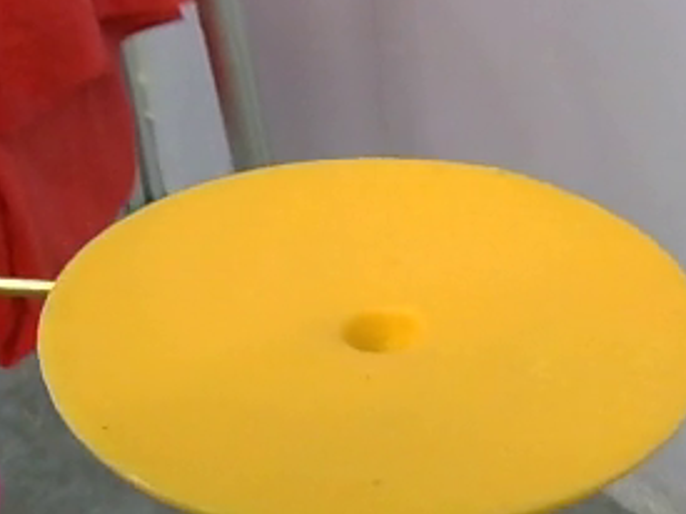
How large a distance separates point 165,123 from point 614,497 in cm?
49.1

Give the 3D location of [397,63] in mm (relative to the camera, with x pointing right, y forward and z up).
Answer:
(31, 546, 104)

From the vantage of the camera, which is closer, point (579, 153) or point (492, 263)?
point (492, 263)

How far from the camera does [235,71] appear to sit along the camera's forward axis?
0.520m

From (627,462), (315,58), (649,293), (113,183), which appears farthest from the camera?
(315,58)

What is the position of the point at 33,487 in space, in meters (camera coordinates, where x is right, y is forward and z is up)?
(-0.180, 0.567, -0.135)

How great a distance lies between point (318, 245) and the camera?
12.4 centimetres

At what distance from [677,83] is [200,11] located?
23.6 centimetres

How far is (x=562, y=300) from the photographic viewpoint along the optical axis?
0.111 metres

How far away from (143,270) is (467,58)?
0.403 meters

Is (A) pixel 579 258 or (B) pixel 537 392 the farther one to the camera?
(A) pixel 579 258

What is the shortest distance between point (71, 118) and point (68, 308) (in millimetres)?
357

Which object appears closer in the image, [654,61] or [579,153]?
[654,61]

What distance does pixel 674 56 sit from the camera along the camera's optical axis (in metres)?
0.403

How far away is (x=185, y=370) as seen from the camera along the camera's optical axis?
10.3cm

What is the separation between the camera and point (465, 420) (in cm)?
9.4

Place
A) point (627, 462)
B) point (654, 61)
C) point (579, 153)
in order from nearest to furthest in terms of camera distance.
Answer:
point (627, 462) < point (654, 61) < point (579, 153)

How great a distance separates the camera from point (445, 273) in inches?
4.64

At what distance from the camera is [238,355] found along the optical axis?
10.5cm

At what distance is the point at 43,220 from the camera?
0.402 metres

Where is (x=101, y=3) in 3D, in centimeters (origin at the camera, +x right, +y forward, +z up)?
(-10.7, 45.4, 11.1)
